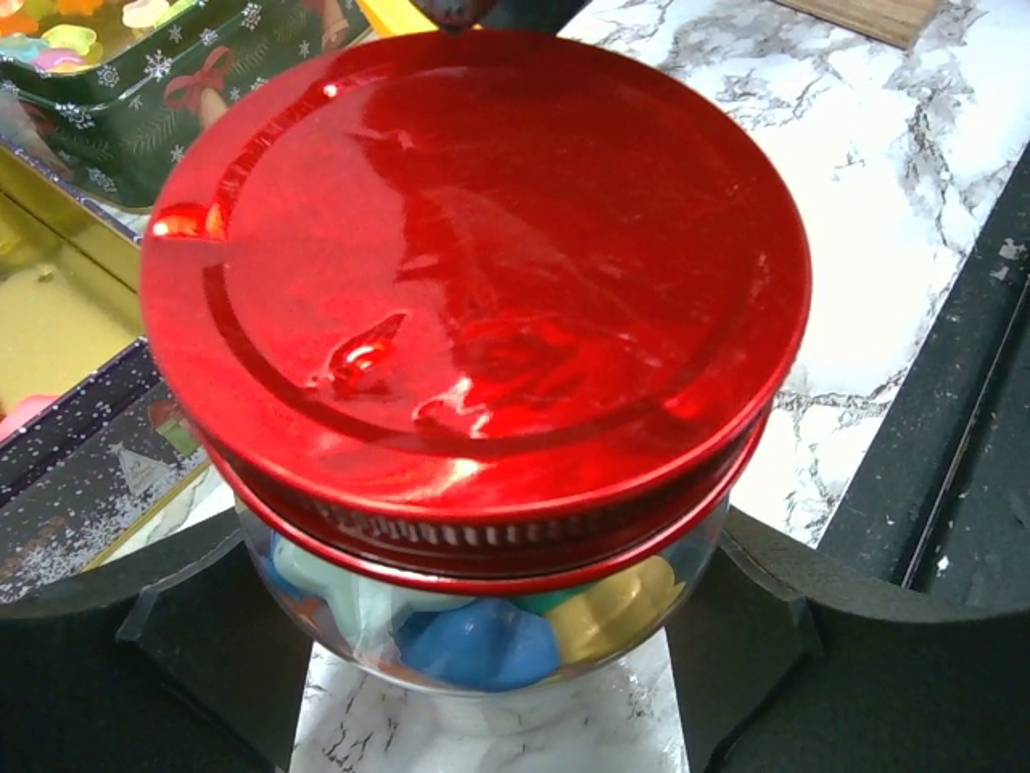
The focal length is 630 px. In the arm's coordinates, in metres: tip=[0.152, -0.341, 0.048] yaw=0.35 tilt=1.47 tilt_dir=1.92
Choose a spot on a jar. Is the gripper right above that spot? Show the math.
Jar: at (477, 282)
Going straight down, the gripper lands at: (491, 474)
Error right in the picture ~ -0.002 m
Error up in the picture ~ -0.030 m, ignoring height (the point only appears above the landing spot because of the viewpoint)
Picture right, in the arm's axes = (cos(yaw), sin(yaw)) = (cos(0.35), sin(0.35)) = (0.939, 0.343)
Picture up, in the arm's axes = (-sin(yaw), cos(yaw)) = (-0.343, 0.939)
Move = error right * picture right + error up * picture up = -0.002 * (0.939, 0.343) + (-0.030) * (-0.343, 0.939) = (0.008, -0.029) m
New position = tip + move = (0.152, -0.341) + (0.008, -0.029) = (0.160, -0.370) m
Length of the move = sqrt(0.008**2 + (-0.029)**2) = 0.030 m
Lined up (within 0.02 m)? 0.030 >= 0.02, so no
